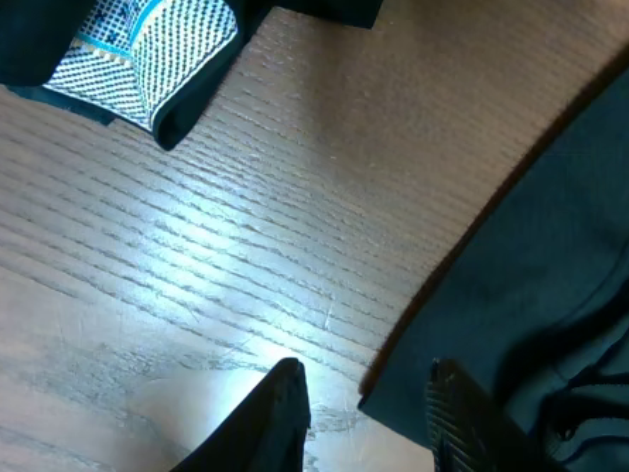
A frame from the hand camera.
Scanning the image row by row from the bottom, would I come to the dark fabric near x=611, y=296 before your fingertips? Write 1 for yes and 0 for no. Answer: 0
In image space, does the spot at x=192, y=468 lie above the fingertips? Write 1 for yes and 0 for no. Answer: 0
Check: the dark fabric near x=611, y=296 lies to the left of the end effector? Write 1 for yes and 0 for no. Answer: 0
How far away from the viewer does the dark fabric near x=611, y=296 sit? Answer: approximately 7.9 in
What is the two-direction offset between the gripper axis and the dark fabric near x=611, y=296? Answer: 4.2 in to the right, then 1.8 in down
